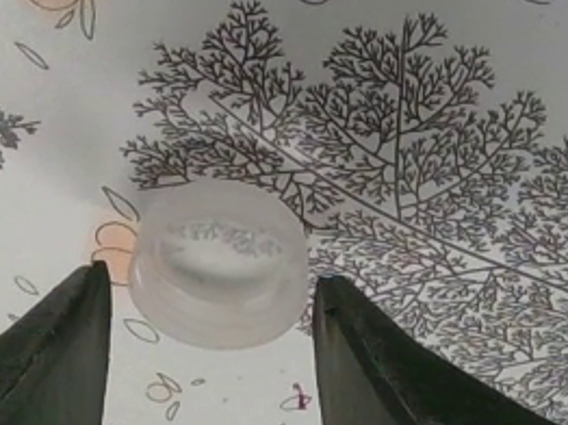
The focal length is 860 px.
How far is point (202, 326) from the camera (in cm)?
16.3
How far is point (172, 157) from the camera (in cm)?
15.3
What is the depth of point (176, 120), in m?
0.148
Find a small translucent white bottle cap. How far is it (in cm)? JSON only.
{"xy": [220, 269], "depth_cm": 16.0}
